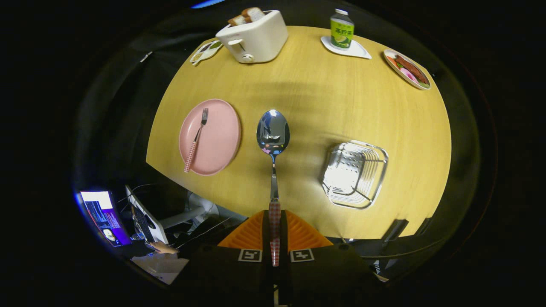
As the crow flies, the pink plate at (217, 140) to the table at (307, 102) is 22.5 cm.
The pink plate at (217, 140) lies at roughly 30.5 cm from the camera.
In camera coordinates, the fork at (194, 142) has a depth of 30.7 cm.
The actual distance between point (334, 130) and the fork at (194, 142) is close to 32.6 cm.
